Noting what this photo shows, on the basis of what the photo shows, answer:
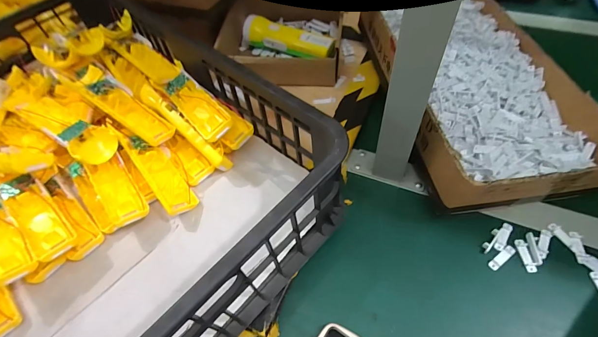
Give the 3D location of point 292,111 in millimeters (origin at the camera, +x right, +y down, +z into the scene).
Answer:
(-7, -59, 322)

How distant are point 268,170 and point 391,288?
0.206 meters

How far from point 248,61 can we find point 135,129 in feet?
0.673

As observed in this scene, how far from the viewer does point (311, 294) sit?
348 millimetres

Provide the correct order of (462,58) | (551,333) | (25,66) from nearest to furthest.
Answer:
1. (551,333)
2. (462,58)
3. (25,66)

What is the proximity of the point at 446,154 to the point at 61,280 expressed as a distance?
46.3cm

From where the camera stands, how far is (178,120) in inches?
16.38

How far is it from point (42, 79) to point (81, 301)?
0.349 meters

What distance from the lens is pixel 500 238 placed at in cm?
36.1

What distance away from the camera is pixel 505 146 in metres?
0.370

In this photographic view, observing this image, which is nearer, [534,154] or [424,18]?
[424,18]

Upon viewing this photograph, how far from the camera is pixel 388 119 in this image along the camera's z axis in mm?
337

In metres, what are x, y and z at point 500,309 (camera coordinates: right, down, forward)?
(0.210, 0.147, 0.324)

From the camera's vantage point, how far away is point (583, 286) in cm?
33.1

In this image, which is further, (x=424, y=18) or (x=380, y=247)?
(x=380, y=247)

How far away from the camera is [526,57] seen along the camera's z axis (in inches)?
18.06

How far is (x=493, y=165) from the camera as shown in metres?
0.352

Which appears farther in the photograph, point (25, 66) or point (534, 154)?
point (25, 66)

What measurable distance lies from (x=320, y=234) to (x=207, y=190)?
0.166 meters

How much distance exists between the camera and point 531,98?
43.8 centimetres

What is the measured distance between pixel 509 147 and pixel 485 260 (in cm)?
13.7

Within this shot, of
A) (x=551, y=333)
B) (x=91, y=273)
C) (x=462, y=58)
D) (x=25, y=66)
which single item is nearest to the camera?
(x=551, y=333)

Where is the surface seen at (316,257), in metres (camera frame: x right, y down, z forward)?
(0.021, 0.107, 0.370)
